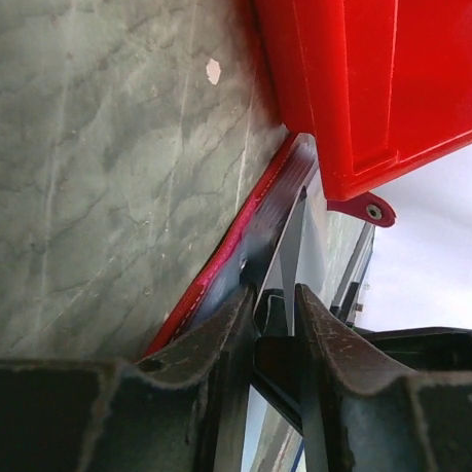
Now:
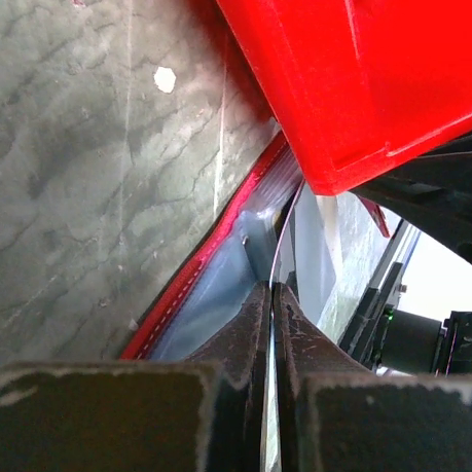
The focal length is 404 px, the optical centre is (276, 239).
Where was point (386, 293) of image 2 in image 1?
[346, 311]
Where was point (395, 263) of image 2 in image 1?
[352, 283]
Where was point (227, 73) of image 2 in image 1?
[256, 76]
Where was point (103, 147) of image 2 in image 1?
[163, 129]
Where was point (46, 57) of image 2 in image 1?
[132, 29]
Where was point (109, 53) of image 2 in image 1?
[177, 37]
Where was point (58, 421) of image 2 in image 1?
on the gripper
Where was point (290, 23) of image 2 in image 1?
[350, 26]
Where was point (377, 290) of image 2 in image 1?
[338, 308]
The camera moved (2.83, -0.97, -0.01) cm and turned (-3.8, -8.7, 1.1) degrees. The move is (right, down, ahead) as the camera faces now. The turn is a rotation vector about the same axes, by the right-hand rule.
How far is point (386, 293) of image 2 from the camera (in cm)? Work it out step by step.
Match in image 1: (346, 311)
Lens distortion: small
With the camera's turn undone = (346, 311) rotated by (3.8, 8.7, -1.1) degrees = (412, 284)
Disparity in x = 412 − 386 = 26 px
Pixels from centre = 412 − 276 = 136 px
Depth = (focal length × move right − pixels from centre × move ahead) ÷ disparity = (404 × 2.83 − 136 × (-0.01)) ÷ 26 = (1143.32 − (-1.36)) ÷ 26 = 1144.68 ÷ 26 = 44.0 cm
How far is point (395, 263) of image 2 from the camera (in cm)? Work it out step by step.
Match in image 1: (352, 283)
Lens distortion: small
With the camera's turn undone = (352, 283) rotated by (3.8, 8.7, -1.1) degrees = (418, 255)
Disparity in x = 418 − 395 = 23 px
Pixels from centre = 418 − 276 = 142 px
Depth = (focal length × move right − pixels from centre × move ahead) ÷ disparity = (404 × 2.83 − 142 × (-0.01)) ÷ 23 = (1143.32 − (-1.42)) ÷ 23 = 1144.74 ÷ 23 = 49.8 cm
